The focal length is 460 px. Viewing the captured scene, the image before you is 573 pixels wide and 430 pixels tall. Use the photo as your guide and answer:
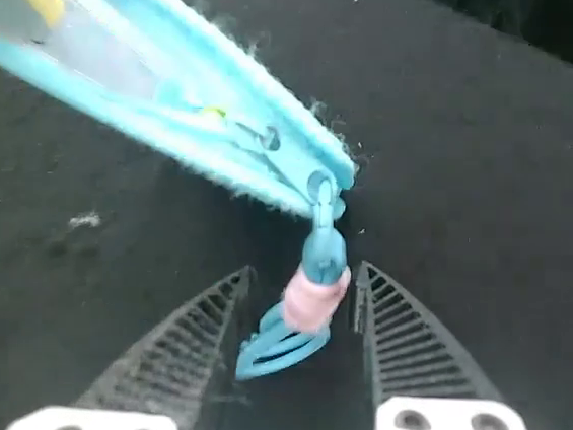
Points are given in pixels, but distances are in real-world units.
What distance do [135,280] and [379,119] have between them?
7.54 inches

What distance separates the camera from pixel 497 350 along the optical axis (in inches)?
9.55

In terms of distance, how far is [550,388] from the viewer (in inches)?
9.23

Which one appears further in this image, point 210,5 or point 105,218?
point 210,5

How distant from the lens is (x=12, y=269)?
246 millimetres

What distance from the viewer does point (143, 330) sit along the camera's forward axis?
0.235 metres

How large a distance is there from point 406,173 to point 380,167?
0.017m

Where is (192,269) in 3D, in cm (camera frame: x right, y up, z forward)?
(-5.1, -3.0, 25.3)

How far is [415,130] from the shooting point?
31.7cm

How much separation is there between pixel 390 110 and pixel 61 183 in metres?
0.220

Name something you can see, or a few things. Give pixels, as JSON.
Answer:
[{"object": "slider", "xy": [321, 184]}]

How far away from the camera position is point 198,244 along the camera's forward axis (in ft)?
0.855

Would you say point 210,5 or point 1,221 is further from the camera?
point 210,5

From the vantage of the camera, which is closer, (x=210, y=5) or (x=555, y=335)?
(x=555, y=335)

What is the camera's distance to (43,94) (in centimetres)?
30.8

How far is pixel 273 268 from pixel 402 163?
114 millimetres

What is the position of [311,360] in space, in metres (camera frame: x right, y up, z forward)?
(0.013, -0.073, 0.233)

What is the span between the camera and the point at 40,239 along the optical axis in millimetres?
256
